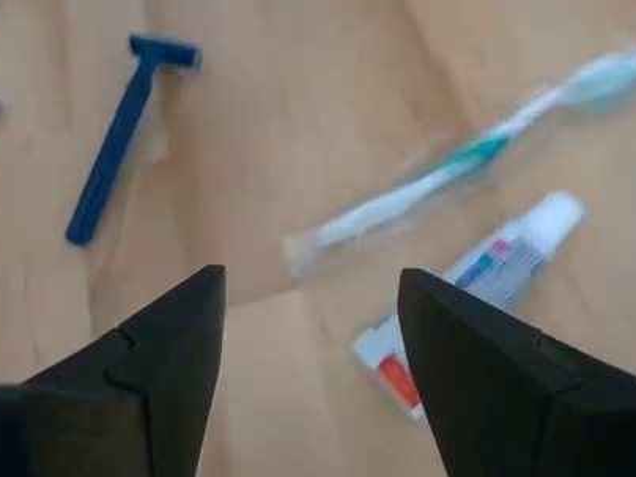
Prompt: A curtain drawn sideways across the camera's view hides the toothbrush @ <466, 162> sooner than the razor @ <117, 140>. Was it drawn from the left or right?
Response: right

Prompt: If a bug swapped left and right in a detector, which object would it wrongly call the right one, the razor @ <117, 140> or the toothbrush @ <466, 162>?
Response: the razor

